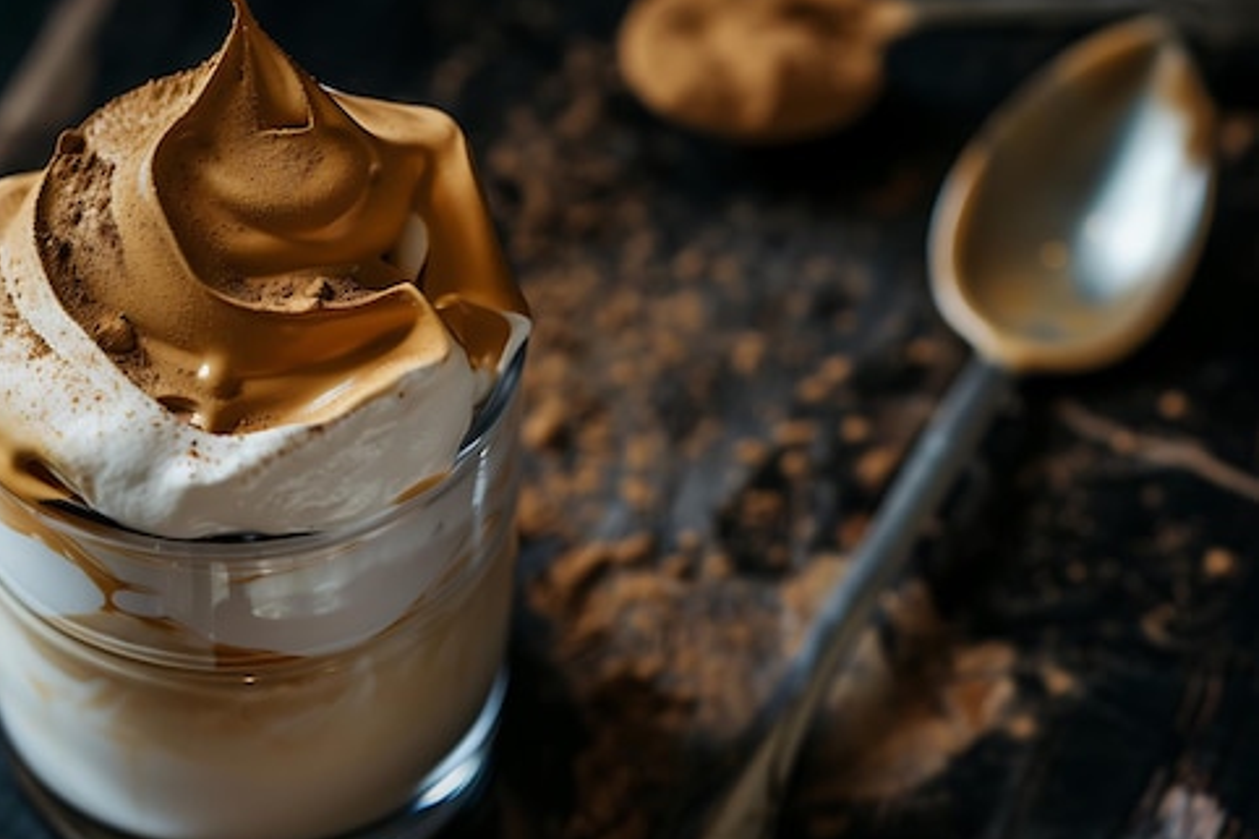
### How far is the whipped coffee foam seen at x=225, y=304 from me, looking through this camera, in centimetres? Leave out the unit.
40.0

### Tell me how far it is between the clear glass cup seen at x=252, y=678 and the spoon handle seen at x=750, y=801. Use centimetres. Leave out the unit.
8.4

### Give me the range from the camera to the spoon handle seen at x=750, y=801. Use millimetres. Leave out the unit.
460

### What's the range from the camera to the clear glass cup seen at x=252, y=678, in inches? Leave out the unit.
16.3

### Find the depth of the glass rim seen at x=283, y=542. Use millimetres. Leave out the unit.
397

